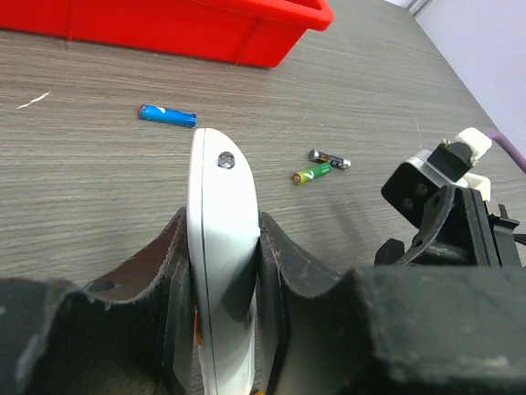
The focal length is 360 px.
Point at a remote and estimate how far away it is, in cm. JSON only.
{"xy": [220, 171], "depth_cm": 10.1}
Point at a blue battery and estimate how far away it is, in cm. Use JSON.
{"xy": [167, 115], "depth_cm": 26.5}
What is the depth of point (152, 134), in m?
0.26
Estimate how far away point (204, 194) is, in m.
0.10
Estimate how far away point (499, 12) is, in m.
0.62
